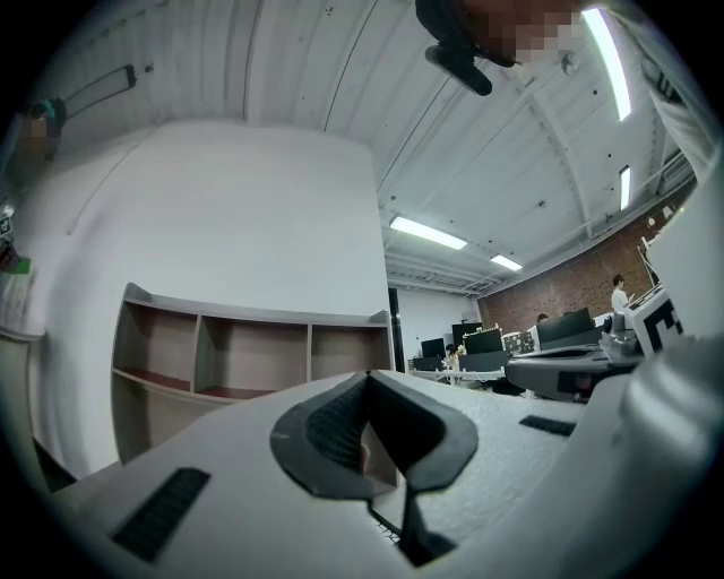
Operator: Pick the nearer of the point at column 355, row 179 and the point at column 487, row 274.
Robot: the point at column 355, row 179
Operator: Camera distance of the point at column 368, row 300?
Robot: about 0.72 m
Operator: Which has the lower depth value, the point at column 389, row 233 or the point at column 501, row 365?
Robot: the point at column 501, row 365
